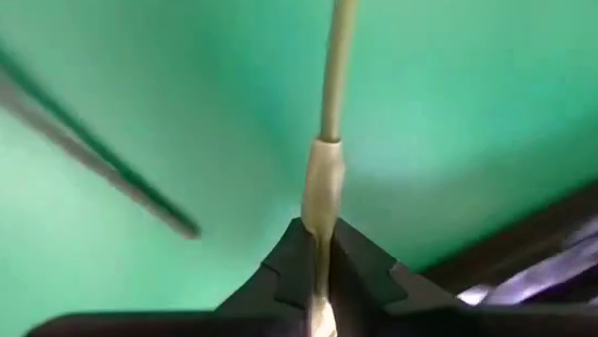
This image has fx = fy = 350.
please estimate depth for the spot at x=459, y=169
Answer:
14.5 centimeters.
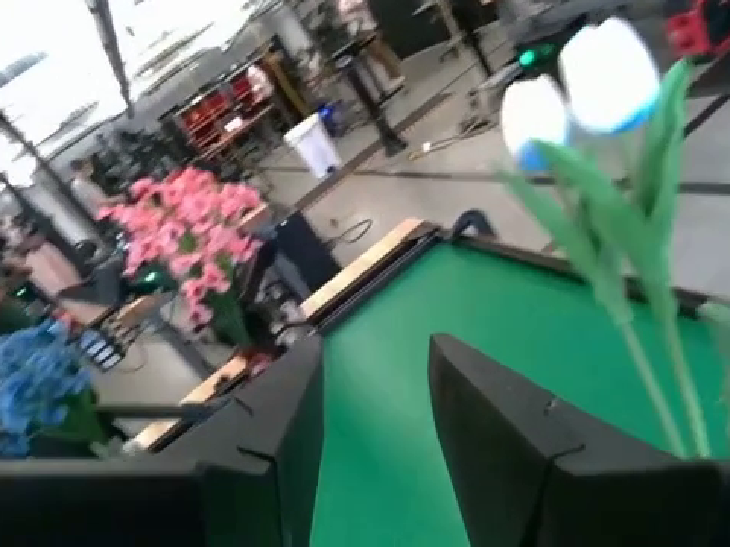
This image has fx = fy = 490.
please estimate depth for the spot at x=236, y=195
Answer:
68.5 centimeters.
